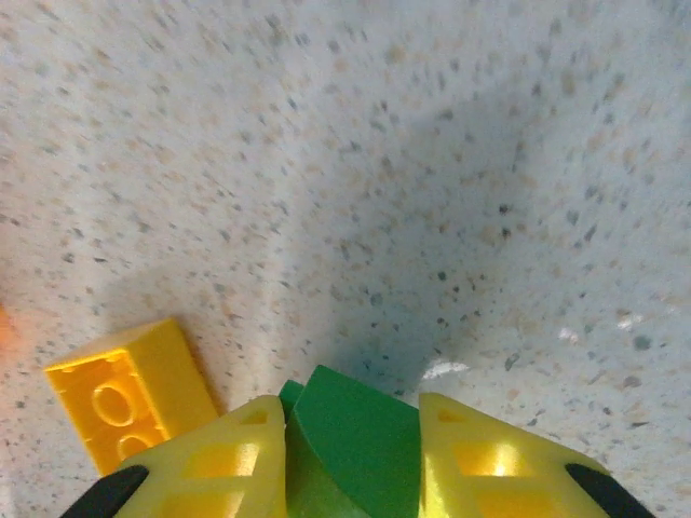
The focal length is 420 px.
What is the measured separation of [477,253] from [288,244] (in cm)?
4.8

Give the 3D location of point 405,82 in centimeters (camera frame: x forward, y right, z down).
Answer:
(9.3, 1.3, -4.0)

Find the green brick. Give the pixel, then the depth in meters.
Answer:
(356, 426), 0.081 meters

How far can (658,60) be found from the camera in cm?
8.1

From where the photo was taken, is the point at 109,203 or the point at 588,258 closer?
the point at 588,258

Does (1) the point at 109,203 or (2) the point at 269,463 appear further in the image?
(1) the point at 109,203

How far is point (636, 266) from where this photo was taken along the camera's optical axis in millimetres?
91

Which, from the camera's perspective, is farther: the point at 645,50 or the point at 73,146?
the point at 73,146

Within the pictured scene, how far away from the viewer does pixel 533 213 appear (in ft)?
0.31

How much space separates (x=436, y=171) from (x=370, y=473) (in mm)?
64

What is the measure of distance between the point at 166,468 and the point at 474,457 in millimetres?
48

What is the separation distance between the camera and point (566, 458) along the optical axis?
0.06 meters

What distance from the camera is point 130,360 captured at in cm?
10.5

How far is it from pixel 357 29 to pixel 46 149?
96 mm

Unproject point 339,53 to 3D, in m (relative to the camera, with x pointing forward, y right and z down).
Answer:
(0.095, -0.002, -0.047)

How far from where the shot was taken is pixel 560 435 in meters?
0.11

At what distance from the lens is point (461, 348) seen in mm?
107

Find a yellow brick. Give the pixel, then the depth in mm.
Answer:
[124,394], 111 mm

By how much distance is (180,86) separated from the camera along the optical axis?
0.349 feet
